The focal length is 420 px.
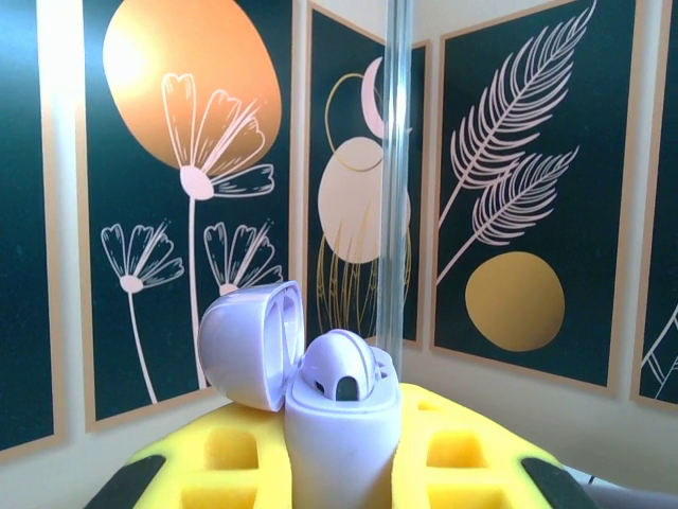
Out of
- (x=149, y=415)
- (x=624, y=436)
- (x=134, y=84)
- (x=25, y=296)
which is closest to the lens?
(x=25, y=296)

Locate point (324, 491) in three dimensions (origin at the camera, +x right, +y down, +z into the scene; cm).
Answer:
(-0.2, 3.6, 6.4)

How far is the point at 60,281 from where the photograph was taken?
0.47m

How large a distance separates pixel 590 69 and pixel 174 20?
24.35 inches

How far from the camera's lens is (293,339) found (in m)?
0.08

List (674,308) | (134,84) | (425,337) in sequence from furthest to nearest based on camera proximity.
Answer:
(425,337) → (674,308) → (134,84)

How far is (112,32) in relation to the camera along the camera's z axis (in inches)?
19.22

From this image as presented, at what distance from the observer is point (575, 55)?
66.1 cm

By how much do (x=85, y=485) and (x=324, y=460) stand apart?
58.6cm

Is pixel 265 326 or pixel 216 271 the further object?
pixel 216 271

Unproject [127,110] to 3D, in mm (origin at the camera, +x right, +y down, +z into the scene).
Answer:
(-256, -178, 508)

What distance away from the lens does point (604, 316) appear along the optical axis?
2.149ft

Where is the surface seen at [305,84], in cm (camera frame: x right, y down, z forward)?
(-5.4, -29.5, 71.5)

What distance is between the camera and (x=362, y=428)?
6.2 cm

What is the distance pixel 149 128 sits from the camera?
0.53m

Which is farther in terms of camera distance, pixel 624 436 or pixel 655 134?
pixel 624 436

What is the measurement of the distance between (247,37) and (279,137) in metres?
0.15

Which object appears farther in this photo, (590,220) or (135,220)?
(590,220)

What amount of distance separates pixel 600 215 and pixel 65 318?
75.7cm

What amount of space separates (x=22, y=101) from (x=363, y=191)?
56.6cm

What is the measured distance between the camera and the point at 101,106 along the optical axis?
48.6 centimetres

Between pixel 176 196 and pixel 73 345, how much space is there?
0.22m

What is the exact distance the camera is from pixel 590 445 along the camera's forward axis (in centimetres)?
67.2
